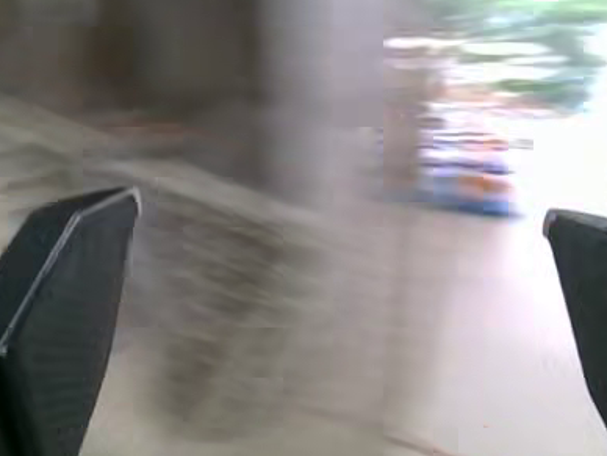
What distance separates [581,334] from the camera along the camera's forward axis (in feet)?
0.303

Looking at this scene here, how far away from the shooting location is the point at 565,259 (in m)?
0.099

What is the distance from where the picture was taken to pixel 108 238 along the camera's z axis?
0.088 metres

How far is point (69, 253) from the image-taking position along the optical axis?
0.240ft

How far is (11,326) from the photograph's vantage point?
6.1 centimetres

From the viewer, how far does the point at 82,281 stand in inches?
3.00

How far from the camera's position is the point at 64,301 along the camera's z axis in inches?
2.80
